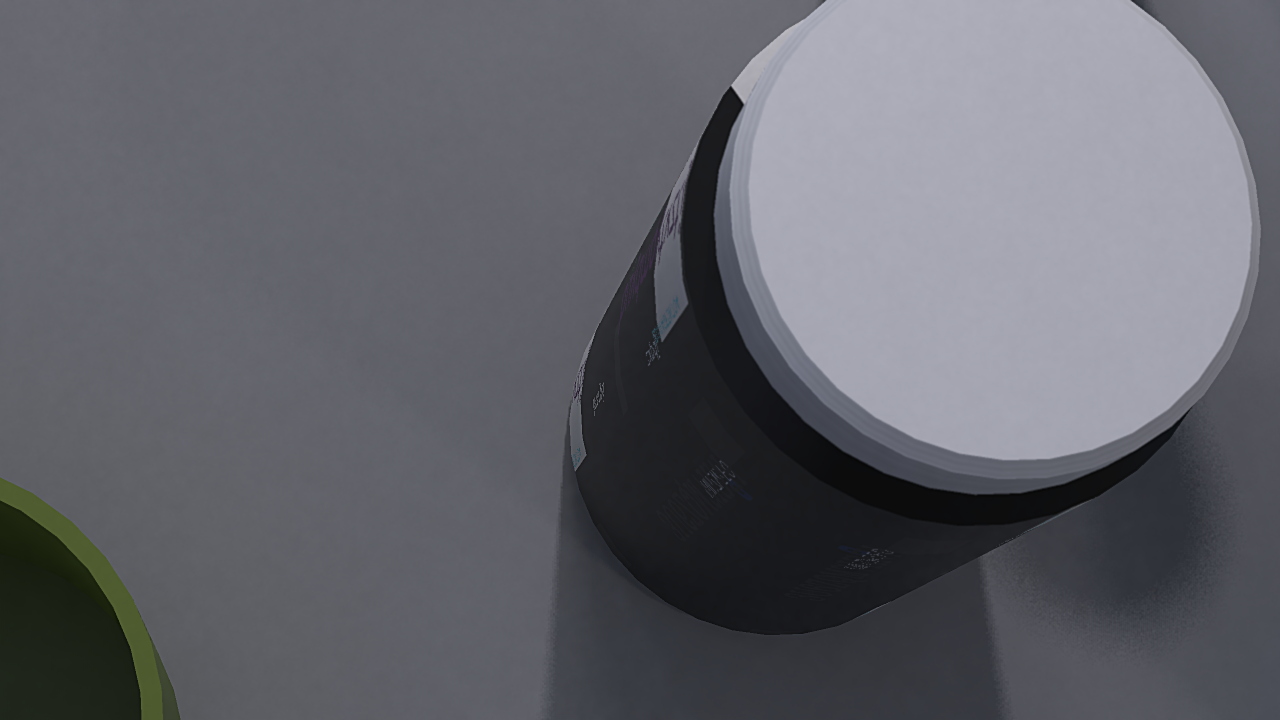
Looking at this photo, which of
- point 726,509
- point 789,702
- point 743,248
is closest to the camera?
point 743,248

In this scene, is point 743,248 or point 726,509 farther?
point 726,509

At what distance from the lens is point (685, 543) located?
1.262 feet

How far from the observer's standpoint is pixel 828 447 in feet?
1.006

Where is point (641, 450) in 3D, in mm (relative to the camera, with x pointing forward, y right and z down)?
(371, 0, 14)

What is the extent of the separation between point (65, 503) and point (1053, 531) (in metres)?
0.182

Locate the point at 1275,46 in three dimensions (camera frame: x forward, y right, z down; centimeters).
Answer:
(48.0, 12.7, -6.3)

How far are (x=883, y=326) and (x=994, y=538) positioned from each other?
4.8 cm

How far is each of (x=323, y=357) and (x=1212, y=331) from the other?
0.189 m

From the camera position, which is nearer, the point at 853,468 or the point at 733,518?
the point at 853,468

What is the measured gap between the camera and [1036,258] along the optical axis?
0.980 feet

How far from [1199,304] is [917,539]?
50mm

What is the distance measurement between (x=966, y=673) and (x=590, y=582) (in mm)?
72

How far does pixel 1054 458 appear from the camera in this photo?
29.3 centimetres

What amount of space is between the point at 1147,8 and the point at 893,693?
14.7cm

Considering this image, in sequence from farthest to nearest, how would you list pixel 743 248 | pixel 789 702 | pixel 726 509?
pixel 789 702
pixel 726 509
pixel 743 248

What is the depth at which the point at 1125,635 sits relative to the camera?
44.8cm

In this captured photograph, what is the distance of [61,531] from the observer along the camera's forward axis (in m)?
0.347

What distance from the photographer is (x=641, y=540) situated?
40.7 cm

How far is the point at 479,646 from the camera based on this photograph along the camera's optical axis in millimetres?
431

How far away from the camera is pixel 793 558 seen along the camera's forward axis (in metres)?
0.355

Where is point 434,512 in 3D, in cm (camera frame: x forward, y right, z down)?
(43.5, -3.7, 2.8)
